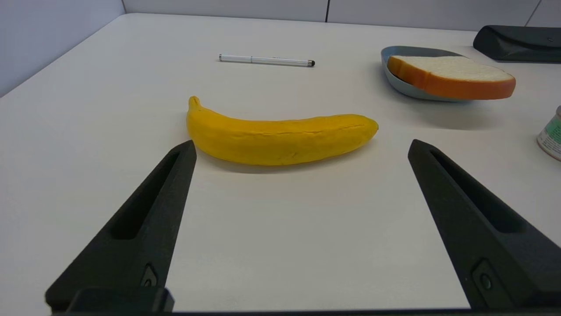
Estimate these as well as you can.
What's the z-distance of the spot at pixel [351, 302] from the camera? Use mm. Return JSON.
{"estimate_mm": 203}

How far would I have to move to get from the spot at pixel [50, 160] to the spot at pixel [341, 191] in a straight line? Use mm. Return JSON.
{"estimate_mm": 310}

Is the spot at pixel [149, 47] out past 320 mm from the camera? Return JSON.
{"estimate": true}

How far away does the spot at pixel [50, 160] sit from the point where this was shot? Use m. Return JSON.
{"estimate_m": 0.302}

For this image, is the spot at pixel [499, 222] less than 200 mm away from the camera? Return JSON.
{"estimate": true}

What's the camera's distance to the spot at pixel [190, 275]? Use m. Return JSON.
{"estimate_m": 0.218}

